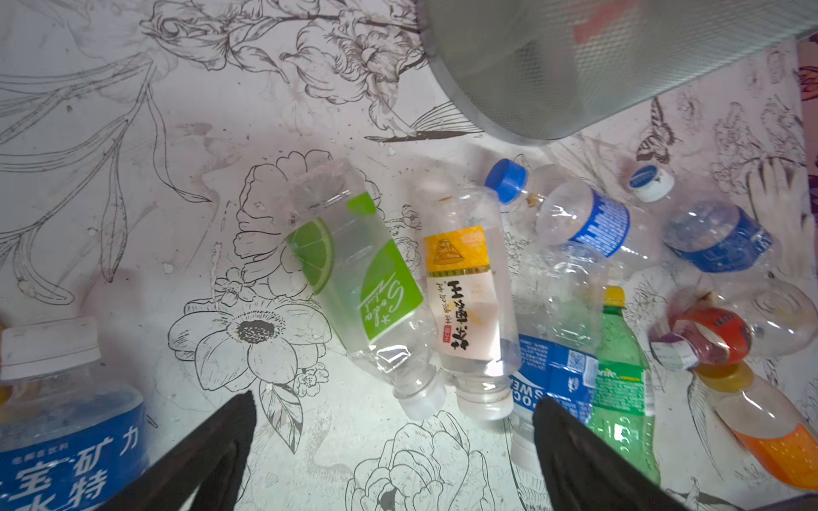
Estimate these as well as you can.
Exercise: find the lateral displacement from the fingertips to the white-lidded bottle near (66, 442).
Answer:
13.7 centimeters to the left.
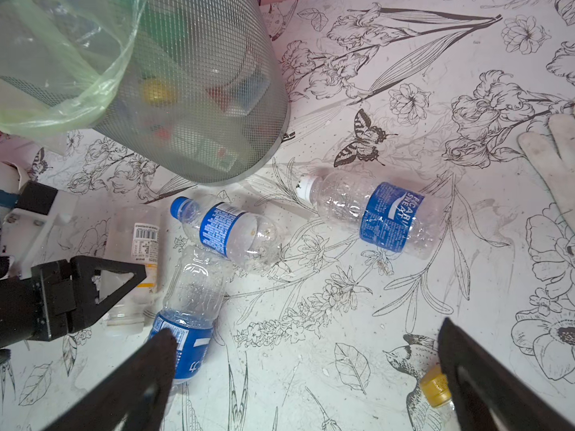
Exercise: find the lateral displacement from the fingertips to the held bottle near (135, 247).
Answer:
23.9 centimeters to the left.
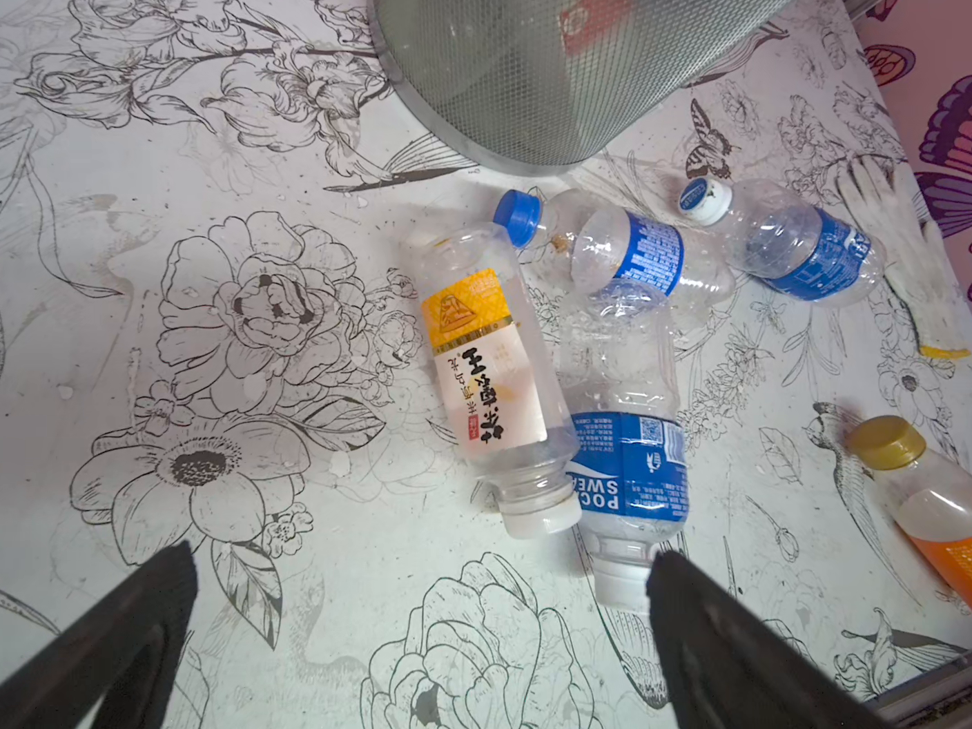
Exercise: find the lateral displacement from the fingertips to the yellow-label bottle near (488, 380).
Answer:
3.4 centimeters to the right.
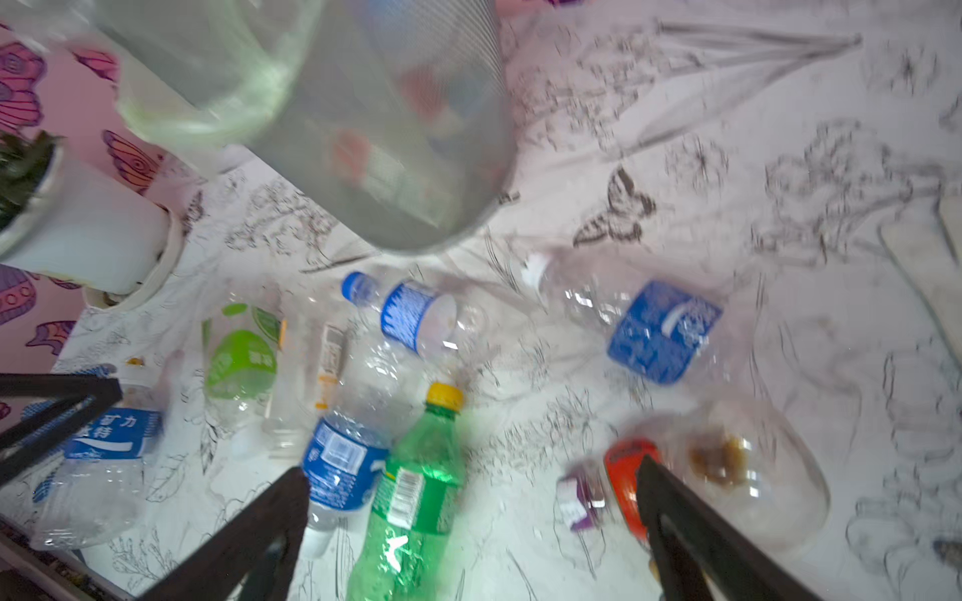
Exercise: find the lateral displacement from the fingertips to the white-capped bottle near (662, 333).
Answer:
12.2 centimeters to the right.
